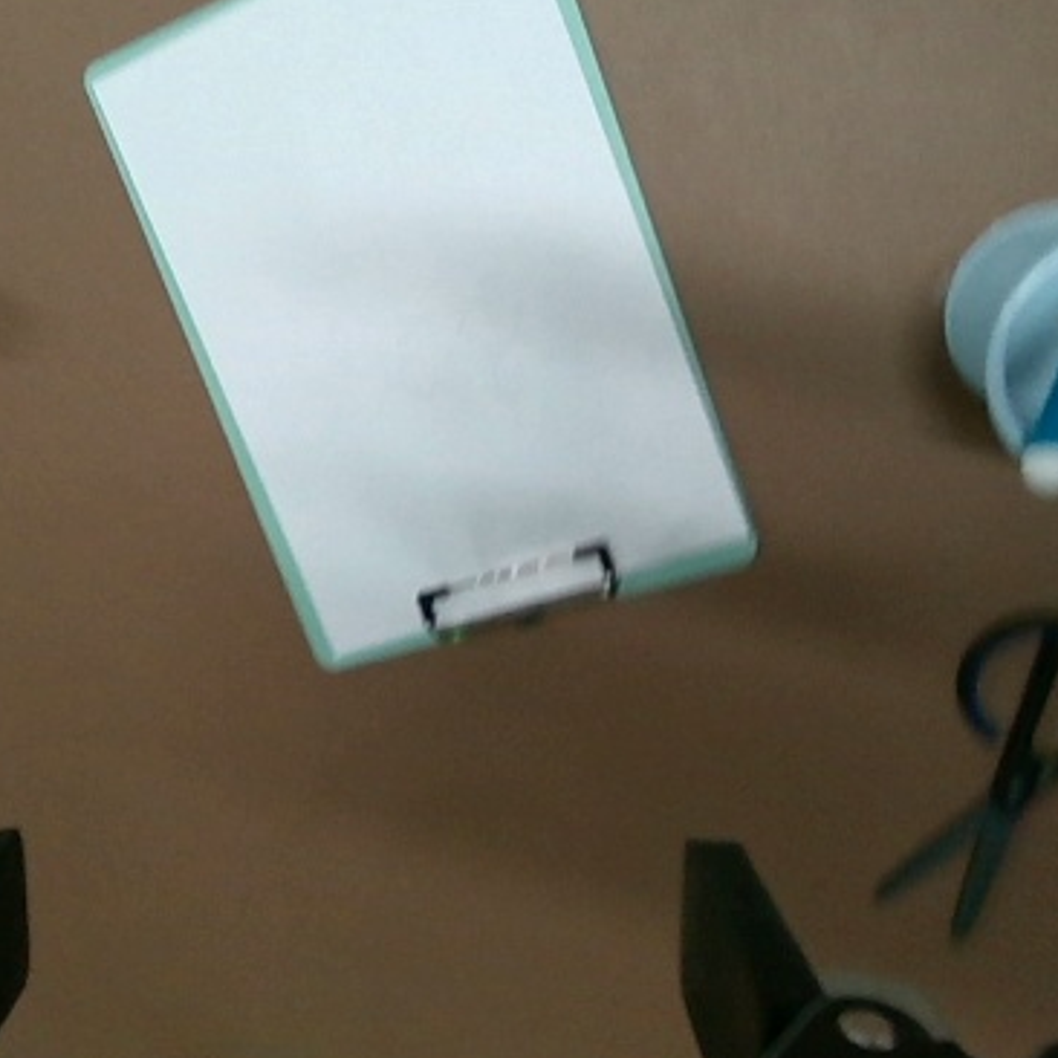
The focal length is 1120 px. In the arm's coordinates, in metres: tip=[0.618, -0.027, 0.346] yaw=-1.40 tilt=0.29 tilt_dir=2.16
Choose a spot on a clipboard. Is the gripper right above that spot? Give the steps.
Clipboard: at (377, 166)
Where the gripper would land: (613, 416)
Gap right in the picture ~ -0.106 m
Gap up in the picture ~ 0.108 m
Picture right, in the arm's axes = (cos(yaw), sin(yaw)) = (cos(-1.40), sin(-1.40)) = (0.170, -0.985)
Picture up, in the arm's axes = (-sin(yaw), cos(yaw)) = (0.985, 0.170)
Move = gap right * picture right + gap up * picture up = -0.106 * (0.170, -0.985) + 0.108 * (0.985, 0.170) = (0.088, 0.123) m
Goal = tip + move = (0.618, -0.027) + (0.088, 0.123) = (0.706, 0.096) m
Length of the move = sqrt(0.088**2 + 0.123**2) = 0.151 m
Lined up (within 0.02 m)? 0.151 >= 0.02, so no
